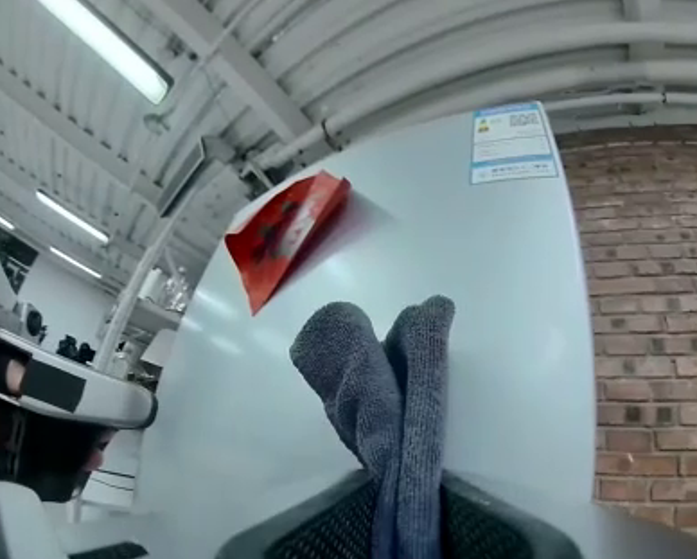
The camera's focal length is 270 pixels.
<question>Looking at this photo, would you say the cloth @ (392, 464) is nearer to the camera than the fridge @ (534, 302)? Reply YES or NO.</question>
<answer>YES.</answer>
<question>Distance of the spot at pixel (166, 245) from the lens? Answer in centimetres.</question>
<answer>Approx. 113.2 cm.</answer>
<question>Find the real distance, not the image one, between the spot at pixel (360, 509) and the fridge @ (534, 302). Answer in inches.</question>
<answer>Approx. 4.9 in.</answer>
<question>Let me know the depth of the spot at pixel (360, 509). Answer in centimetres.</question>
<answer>Approx. 7.1 cm.</answer>
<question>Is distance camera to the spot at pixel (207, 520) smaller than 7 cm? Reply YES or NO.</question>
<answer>NO.</answer>
